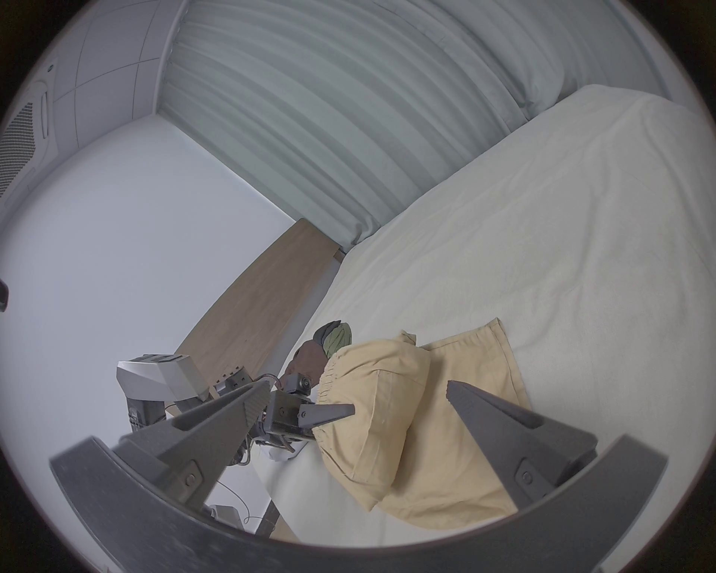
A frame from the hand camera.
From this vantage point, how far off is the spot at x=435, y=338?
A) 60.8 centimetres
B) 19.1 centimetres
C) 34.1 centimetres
C) 34.1 centimetres
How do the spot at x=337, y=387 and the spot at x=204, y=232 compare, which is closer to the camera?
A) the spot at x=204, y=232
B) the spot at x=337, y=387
B) the spot at x=337, y=387
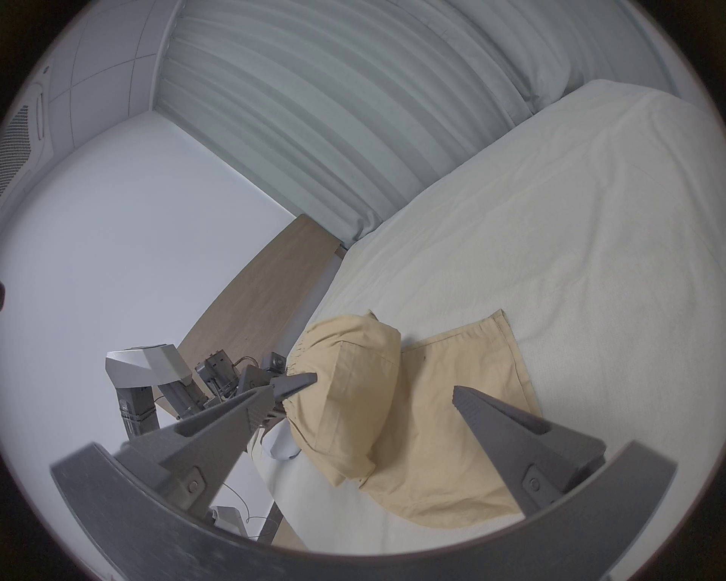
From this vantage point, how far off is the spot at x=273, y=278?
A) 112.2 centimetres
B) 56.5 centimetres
A) 112.2 centimetres
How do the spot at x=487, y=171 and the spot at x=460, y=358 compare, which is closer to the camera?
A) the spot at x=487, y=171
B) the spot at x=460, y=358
B) the spot at x=460, y=358
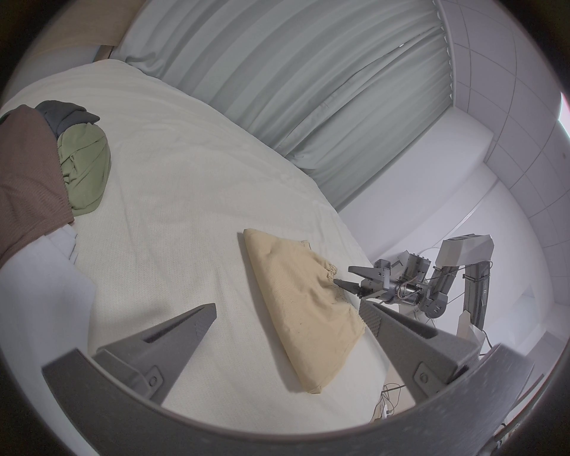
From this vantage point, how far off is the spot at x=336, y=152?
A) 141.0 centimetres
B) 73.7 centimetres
A) 141.0 centimetres
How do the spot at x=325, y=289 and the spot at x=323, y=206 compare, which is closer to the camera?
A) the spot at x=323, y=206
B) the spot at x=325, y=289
B) the spot at x=325, y=289
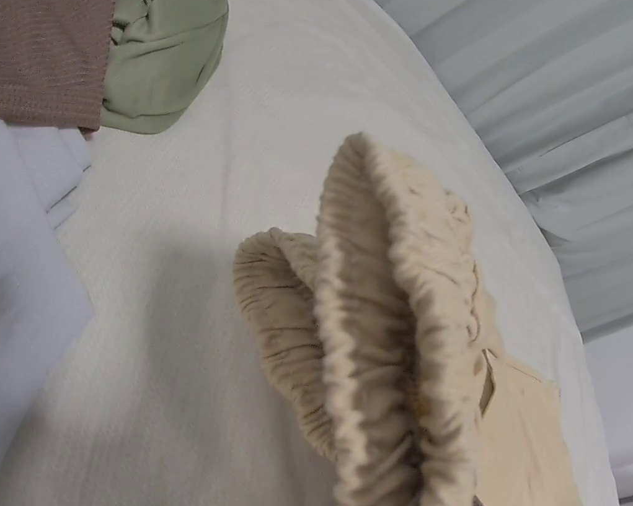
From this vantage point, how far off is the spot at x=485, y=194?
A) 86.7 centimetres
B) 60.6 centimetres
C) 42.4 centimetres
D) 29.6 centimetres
B) 60.6 centimetres
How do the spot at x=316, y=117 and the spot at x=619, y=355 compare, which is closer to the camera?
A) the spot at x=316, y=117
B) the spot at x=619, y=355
A) the spot at x=316, y=117
